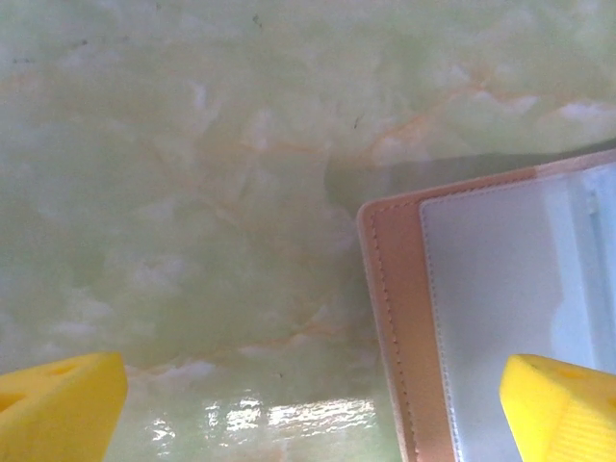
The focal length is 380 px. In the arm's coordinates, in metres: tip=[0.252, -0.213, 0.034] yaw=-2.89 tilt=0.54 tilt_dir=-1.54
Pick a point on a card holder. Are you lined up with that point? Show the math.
Card holder: pixel (491, 269)
Going straight down, the gripper lands at: (303, 328)
Offset right in the picture ≈ 0.059 m
Offset up in the picture ≈ 0.019 m
Picture right, in the arm's axes = (cos(yaw), sin(yaw)) = (cos(-2.89), sin(-2.89)) = (-0.969, -0.249)
Picture up, in the arm's axes = (-sin(yaw), cos(yaw)) = (0.249, -0.969)
Move = offset right × picture right + offset up × picture up = 0.059 × (-0.969, -0.249) + 0.019 × (0.249, -0.969) = (-0.052, -0.033) m
Target = tip + move = (0.252, -0.213) + (-0.052, -0.033) = (0.200, -0.246) m
Length of the move = √((-0.052)² + (-0.033)²) = 0.062 m
Lined up (within 0.02 m)? 0.062 ≥ 0.02, so no
